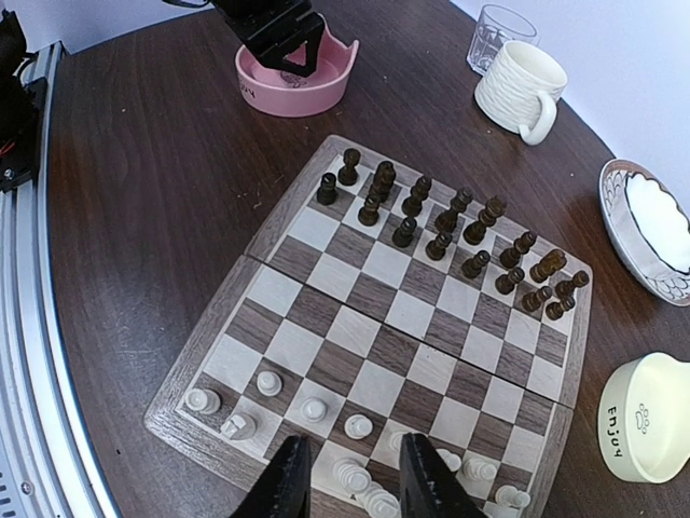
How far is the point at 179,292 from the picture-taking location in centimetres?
26.4

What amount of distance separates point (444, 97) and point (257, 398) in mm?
395

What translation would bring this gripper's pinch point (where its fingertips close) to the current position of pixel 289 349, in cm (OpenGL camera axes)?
(-4.2, -0.7, -14.3)

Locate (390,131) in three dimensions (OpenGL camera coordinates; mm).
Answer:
(43, 133, -375)

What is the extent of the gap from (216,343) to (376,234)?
0.144m

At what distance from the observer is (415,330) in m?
0.253

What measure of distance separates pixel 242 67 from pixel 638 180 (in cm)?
49.1

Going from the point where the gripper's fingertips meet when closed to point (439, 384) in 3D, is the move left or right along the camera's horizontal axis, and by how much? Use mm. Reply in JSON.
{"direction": "right", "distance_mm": 60}

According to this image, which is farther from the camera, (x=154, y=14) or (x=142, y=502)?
(x=154, y=14)

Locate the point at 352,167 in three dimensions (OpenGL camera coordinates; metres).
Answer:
(0.001, 0.070, -0.287)

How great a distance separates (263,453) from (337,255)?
0.149 metres

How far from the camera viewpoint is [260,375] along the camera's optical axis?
8.43 inches

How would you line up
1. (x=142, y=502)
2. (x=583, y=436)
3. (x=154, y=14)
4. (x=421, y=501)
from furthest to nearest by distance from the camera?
(x=154, y=14) → (x=583, y=436) → (x=142, y=502) → (x=421, y=501)

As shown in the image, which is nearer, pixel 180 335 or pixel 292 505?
pixel 292 505

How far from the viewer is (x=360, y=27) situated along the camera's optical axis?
0.474 m

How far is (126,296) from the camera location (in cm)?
25.5

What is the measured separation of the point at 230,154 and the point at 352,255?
0.162 meters

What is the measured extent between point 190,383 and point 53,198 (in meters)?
0.249

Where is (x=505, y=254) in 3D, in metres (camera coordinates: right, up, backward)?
(0.128, 0.001, -0.286)

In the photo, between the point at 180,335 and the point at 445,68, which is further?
the point at 445,68

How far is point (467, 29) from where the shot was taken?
20.99 inches

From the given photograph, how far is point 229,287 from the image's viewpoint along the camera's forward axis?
247mm

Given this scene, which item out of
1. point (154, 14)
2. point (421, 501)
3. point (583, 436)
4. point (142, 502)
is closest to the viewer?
point (421, 501)

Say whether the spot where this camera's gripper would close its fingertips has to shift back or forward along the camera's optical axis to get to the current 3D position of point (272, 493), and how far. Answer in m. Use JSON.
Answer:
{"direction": "back", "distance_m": 0.029}

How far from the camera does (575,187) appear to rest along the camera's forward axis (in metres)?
0.391

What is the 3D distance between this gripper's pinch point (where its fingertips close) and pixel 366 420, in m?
0.119

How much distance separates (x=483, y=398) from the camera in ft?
0.777
